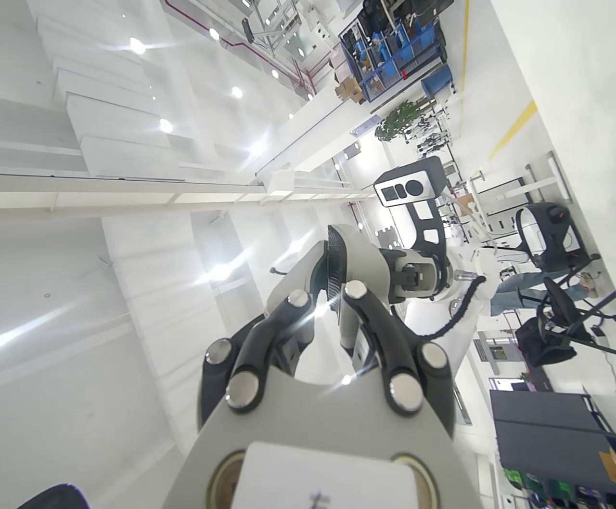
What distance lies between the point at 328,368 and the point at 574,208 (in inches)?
203.79

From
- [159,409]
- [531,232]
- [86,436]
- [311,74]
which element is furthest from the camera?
[311,74]

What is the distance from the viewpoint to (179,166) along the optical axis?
4.197m

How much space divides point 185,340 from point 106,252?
2.046 meters

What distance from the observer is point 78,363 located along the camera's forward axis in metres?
3.054

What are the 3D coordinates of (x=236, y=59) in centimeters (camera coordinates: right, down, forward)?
(-222.6, -441.7, 529.3)

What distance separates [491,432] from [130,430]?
26.529 feet

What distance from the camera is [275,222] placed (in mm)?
6010

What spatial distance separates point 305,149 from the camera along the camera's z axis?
18.763 feet

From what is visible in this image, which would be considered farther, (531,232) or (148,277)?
(148,277)

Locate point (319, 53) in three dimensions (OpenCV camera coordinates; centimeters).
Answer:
(-19.5, -490.5, 568.9)

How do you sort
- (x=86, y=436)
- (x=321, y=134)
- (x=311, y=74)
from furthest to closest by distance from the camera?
(x=311, y=74), (x=321, y=134), (x=86, y=436)

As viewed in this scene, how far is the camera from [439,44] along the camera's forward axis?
3.822 m

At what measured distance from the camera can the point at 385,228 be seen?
7.284 metres

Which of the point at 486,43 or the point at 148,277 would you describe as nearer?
the point at 486,43

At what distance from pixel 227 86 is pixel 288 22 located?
8.555ft

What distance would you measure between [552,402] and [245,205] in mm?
7122

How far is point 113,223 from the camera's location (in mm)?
3774

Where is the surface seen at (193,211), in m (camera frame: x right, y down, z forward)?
(-2.870, -0.574, 4.588)

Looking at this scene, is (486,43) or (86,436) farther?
(86,436)

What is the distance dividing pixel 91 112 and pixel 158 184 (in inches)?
52.59

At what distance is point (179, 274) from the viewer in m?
4.264

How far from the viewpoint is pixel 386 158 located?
22.320 ft
